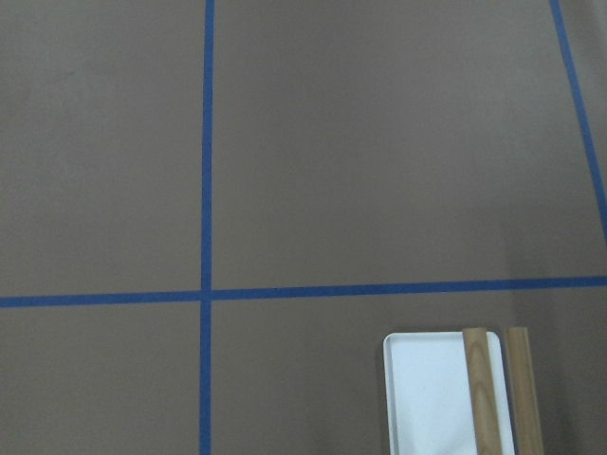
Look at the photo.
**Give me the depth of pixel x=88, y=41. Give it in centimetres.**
Roughly 47.6 cm.

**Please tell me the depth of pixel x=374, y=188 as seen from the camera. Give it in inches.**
Roughly 17.4 in.

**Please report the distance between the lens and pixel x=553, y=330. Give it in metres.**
Roughly 0.413 m.

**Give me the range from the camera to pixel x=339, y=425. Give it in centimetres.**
Roughly 39.1 cm.

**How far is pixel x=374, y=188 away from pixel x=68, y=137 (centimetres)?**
Roughly 31.5 cm.

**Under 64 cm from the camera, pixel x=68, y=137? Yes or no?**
Yes.

